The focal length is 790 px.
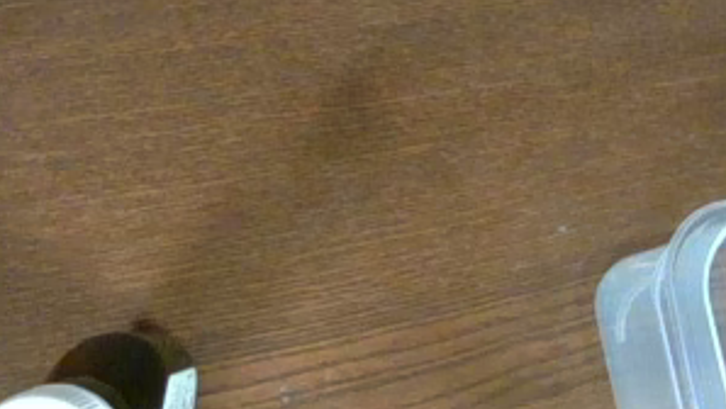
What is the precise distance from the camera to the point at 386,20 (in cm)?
30.1

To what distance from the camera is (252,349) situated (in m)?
0.280

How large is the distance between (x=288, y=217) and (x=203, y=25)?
0.078 meters

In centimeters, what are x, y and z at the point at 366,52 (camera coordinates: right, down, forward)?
(0.2, -5.6, 29.9)

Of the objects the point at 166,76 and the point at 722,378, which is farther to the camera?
the point at 166,76

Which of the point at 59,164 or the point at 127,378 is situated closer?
the point at 127,378

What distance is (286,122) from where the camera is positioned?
293 mm

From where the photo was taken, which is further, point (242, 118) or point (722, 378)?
point (242, 118)

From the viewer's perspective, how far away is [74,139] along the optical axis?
289 millimetres

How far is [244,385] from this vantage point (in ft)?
0.911

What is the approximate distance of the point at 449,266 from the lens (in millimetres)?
287

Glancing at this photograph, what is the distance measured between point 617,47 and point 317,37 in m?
0.114

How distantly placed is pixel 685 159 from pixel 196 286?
0.616 ft

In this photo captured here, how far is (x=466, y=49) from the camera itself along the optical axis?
0.300 m

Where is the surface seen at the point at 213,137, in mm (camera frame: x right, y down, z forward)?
(-54, -24, 292)

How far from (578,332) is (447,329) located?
0.049m

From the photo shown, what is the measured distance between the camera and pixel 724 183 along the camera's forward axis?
29.6 cm

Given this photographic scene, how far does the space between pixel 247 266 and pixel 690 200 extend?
167 mm

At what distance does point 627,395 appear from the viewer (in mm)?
279

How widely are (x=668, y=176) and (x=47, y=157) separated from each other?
0.228 metres

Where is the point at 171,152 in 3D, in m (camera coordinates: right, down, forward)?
(-0.069, -0.018, 0.290)
